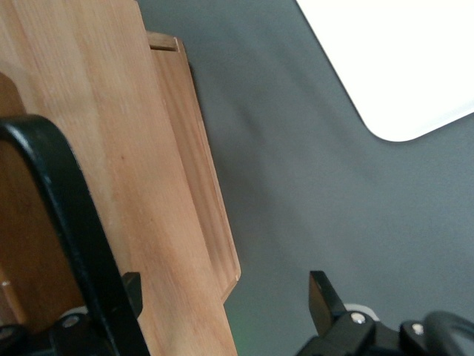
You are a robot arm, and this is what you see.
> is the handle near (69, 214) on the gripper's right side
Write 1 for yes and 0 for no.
0
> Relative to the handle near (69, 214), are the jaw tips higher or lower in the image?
lower
